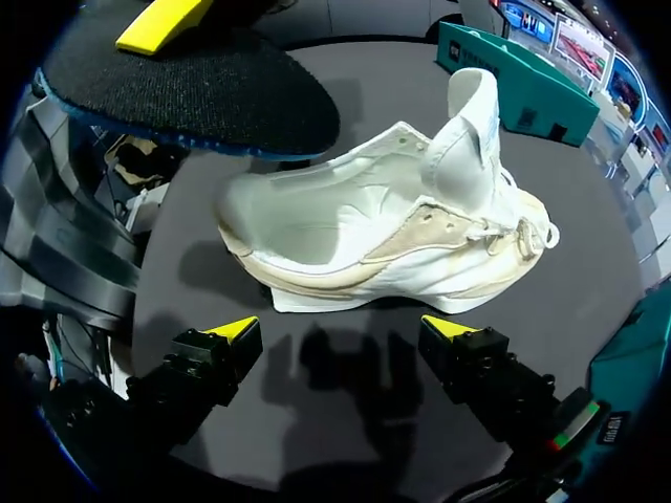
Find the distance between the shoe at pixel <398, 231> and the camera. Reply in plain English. Measured from the camera, the shoe at pixel <398, 231> is 10.0 centimetres away.
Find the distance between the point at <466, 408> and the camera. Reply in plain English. Measured from the camera, the point at <466, 408> is 13.2 centimetres away.
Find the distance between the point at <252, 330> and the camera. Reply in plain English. Measured from the camera, the point at <252, 330> is 9.7 centimetres away.
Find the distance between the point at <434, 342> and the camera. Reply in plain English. Measured from the camera, the point at <434, 342> is 9.0 centimetres away.
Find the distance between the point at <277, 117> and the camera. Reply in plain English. Measured from the camera, the point at <277, 117> is 7.0 centimetres away.
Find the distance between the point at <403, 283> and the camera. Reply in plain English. Measured from the camera, the point at <403, 283> is 12.7 centimetres away.
